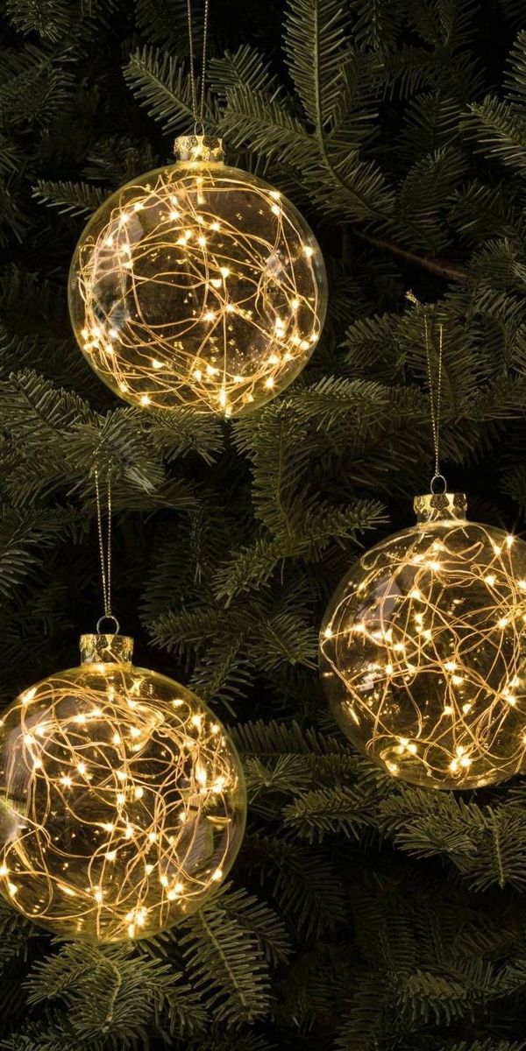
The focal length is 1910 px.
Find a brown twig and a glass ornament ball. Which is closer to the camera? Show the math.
Brown twig: at (417, 259), depth ≈ 84.3 cm
Glass ornament ball: at (198, 287), depth ≈ 70.7 cm
Comparison: 70.7 < 84.3
Closer to the camera: glass ornament ball
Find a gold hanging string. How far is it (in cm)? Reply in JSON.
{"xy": [435, 399], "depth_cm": 78.7}
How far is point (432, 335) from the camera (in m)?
0.771
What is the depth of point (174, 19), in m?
0.858
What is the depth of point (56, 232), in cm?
89.3
